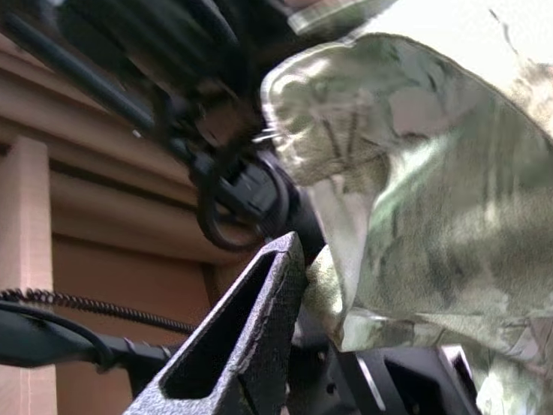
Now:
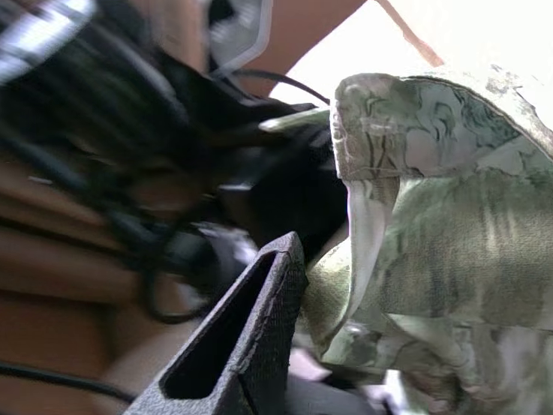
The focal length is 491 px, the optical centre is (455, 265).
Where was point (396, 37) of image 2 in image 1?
out of view
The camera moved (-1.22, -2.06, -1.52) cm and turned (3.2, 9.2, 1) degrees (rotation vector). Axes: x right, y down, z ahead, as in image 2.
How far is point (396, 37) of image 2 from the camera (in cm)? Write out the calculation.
In image 1: out of view, so can't triangulate
Estimated depth: about 72.0 cm
